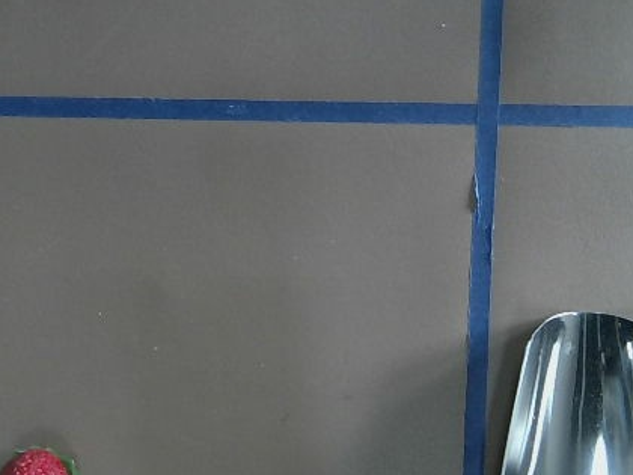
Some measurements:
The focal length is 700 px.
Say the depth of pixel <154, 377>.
34.4 centimeters
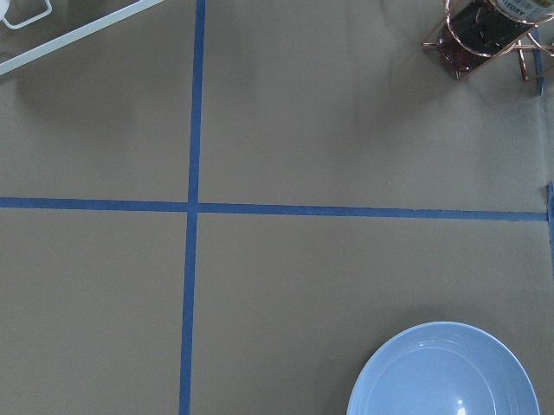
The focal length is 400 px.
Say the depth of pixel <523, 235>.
45.0 centimeters
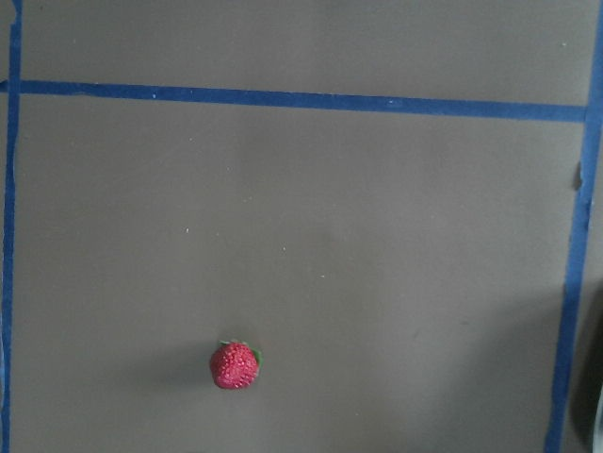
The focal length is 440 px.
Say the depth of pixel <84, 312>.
32.6 centimeters
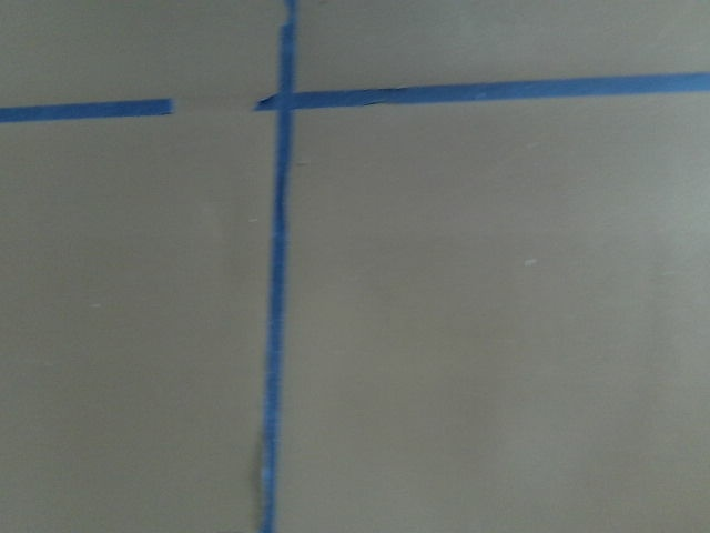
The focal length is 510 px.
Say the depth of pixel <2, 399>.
33.4 centimeters
